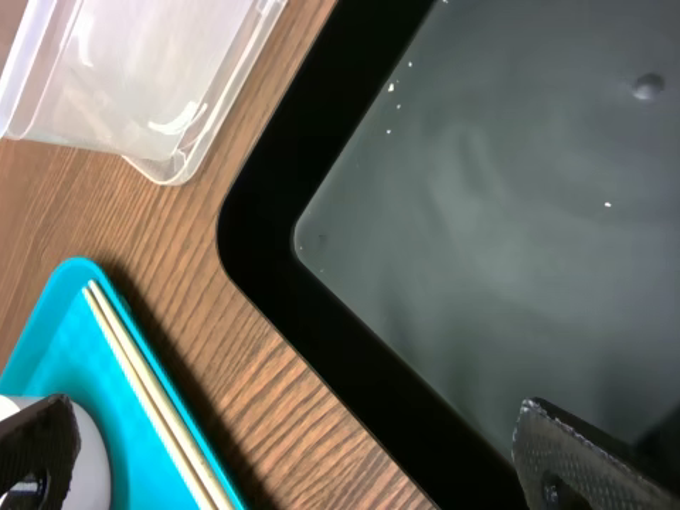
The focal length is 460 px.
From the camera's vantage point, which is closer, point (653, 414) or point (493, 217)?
point (653, 414)

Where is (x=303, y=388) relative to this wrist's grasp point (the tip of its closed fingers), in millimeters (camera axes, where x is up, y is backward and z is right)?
(-28, -121, -7)

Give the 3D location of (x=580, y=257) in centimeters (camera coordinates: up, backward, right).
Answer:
(-0.1, -16.3, 8.0)

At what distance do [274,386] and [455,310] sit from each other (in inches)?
3.82

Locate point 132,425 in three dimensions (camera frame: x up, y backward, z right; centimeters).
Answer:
(-10.5, -26.9, -12.7)

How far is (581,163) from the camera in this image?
16.4 centimetres

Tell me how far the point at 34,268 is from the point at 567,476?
39.1cm

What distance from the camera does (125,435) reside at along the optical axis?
272 millimetres

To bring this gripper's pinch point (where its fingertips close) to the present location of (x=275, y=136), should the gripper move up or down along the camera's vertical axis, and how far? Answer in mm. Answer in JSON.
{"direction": "up", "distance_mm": 82}

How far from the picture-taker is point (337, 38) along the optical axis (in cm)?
17.4

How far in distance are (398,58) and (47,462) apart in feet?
0.61

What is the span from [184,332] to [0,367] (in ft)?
0.79

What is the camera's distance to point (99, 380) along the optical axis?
0.946 ft

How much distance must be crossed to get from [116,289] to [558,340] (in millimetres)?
258

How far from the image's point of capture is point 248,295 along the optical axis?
176mm

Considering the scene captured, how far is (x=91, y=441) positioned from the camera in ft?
0.88

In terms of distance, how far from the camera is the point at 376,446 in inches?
7.69

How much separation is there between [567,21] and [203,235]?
19.2 cm

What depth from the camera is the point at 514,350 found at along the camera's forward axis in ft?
0.56

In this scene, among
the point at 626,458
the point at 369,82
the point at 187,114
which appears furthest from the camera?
the point at 187,114

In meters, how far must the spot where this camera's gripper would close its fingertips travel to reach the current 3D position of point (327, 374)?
0.07

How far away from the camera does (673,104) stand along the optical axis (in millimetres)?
152

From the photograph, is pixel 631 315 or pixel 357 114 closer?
pixel 631 315

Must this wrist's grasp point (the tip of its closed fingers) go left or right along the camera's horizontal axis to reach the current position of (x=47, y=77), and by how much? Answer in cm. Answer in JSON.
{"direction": "left", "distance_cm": 10.5}

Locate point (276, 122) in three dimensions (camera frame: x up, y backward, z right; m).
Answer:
(0.052, -0.179, -0.025)

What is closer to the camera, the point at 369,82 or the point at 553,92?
the point at 553,92

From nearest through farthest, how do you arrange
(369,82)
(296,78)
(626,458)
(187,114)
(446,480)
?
1. (626,458)
2. (446,480)
3. (296,78)
4. (369,82)
5. (187,114)
